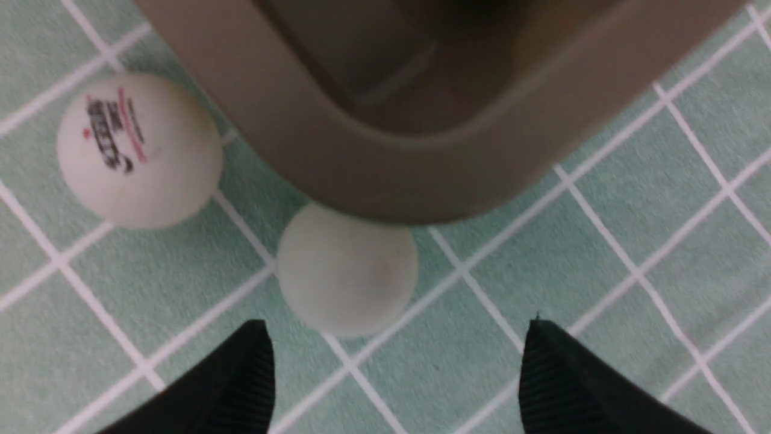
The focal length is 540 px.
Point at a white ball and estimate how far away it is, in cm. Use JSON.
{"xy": [137, 140], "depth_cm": 12.7}
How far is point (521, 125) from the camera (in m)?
0.09
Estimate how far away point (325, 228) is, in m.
0.14
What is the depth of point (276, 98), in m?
0.08
